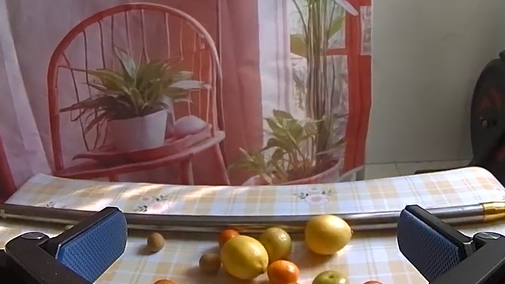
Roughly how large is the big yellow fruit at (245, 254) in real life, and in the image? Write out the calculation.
Physical span ≈ 5.7 cm
Endpoints: (224, 268), (262, 245)
Span in the image = √((262 − 224)² + (268 − 245)²) = 44 px
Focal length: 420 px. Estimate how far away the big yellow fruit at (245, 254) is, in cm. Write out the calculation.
Depth = focal length × physical span / span in the image = 420 × 5.7 / 44 = 54.4 cm
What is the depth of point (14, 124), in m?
0.780
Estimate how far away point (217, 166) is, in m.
1.074
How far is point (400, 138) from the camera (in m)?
1.678
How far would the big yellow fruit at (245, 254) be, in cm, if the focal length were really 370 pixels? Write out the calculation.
Depth = focal length × physical span / span in the image = 370 × 5.7 / 44 = 47.9 cm
